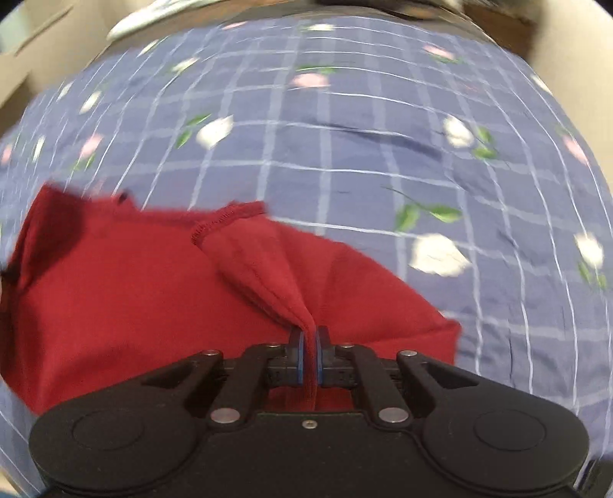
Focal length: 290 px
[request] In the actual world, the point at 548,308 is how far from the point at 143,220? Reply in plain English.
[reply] Around 407 mm.
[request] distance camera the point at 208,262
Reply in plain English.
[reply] The point at 208,262 sits about 199 mm away.
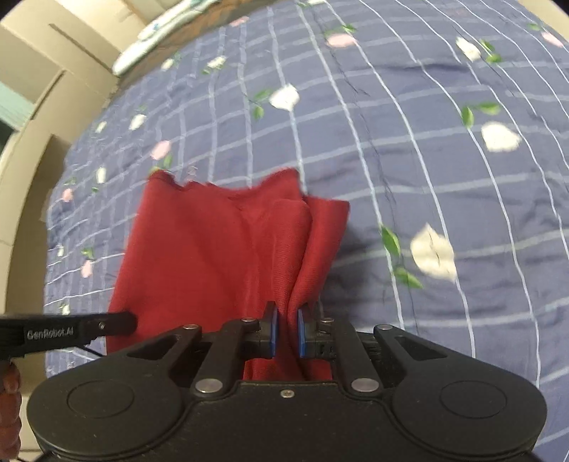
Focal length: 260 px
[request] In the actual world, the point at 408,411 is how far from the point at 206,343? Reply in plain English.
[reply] Around 66 mm.
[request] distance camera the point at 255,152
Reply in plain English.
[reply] The point at 255,152 sits about 338 mm away.
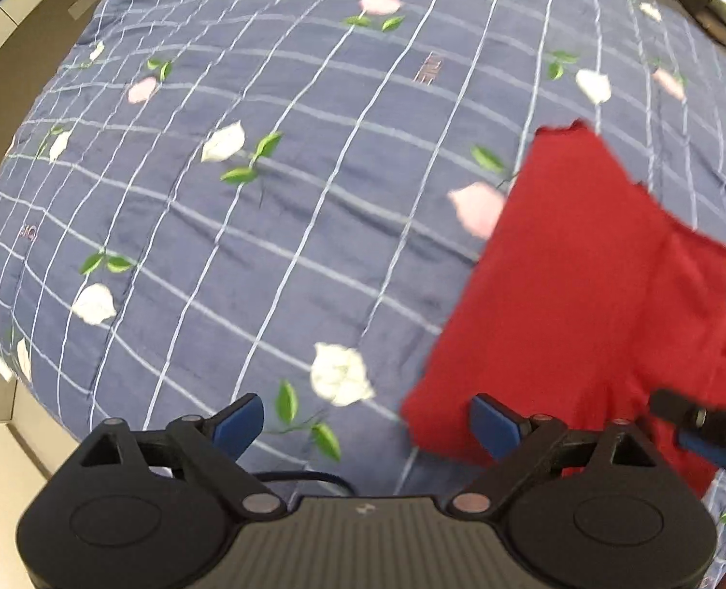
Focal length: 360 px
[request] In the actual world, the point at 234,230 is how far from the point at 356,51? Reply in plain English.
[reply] Around 224 mm.
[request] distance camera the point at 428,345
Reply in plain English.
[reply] The point at 428,345 sits about 243 mm away.
